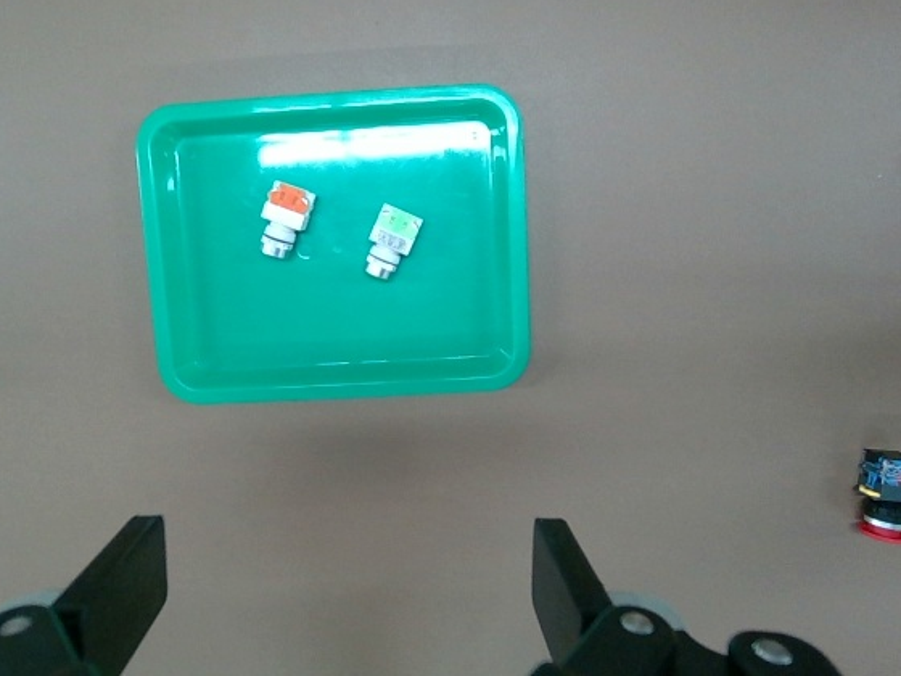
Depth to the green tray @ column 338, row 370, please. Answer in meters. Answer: about 0.573 meters
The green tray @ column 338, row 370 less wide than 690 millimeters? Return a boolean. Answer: true
